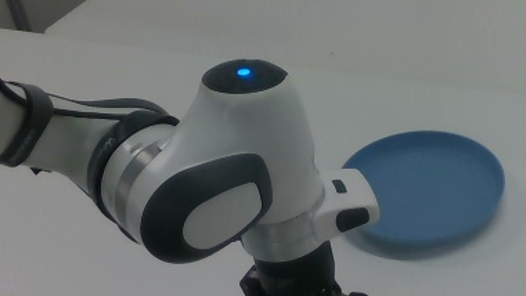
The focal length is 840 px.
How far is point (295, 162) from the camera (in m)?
0.70
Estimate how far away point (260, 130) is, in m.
0.67
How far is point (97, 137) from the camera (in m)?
0.71
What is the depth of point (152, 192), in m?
0.64
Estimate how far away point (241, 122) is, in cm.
66.4
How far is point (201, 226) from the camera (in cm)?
65.1
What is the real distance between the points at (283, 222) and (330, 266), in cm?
9.6
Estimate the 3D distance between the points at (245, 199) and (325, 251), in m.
0.15
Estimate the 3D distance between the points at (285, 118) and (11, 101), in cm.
21.1
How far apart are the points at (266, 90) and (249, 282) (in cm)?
26.6
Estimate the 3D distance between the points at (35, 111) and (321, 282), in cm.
30.2
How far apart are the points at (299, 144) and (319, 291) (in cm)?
16.6
